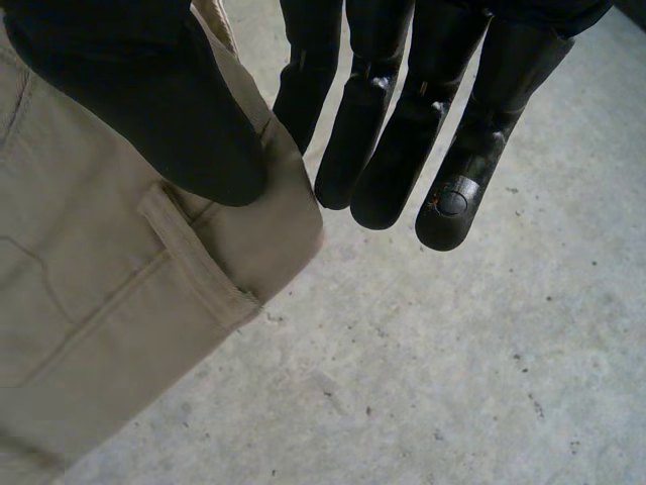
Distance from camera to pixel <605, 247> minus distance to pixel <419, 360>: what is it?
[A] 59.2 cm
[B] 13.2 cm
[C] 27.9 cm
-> B
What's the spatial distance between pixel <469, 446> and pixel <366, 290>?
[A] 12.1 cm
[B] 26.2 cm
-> B
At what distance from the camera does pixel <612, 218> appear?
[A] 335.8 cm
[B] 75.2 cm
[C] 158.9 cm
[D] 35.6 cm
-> B
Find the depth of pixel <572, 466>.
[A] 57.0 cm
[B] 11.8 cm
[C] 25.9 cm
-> A
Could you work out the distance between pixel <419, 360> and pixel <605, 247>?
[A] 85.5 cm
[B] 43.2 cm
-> B
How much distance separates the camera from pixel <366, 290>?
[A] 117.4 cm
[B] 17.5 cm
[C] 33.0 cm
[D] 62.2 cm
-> D
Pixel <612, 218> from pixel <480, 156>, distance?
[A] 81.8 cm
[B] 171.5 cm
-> A
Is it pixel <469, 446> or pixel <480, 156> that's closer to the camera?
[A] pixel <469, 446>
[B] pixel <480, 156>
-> B
